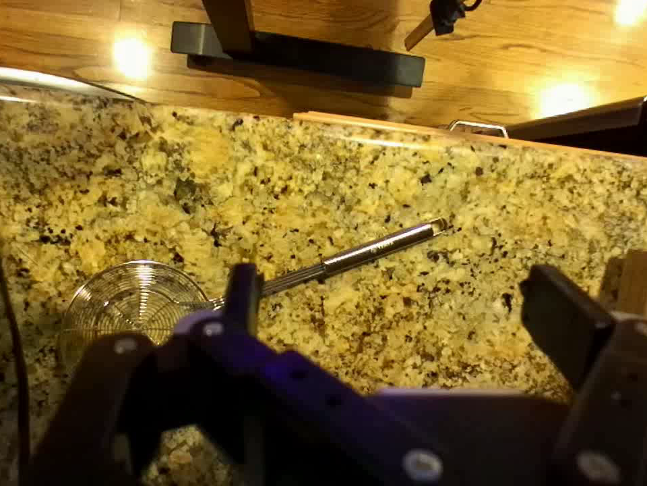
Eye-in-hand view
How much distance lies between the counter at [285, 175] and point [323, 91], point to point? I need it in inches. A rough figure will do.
I'd say 38 in.
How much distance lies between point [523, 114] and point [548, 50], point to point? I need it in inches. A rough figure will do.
I'd say 7 in.
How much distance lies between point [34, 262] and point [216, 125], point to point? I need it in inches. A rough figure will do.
I'd say 9 in.
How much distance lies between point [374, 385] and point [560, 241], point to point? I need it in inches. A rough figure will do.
I'd say 10 in.
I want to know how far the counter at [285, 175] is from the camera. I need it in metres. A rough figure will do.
That's 0.51 m.
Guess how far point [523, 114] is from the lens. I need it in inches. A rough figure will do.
Looks like 58 in.
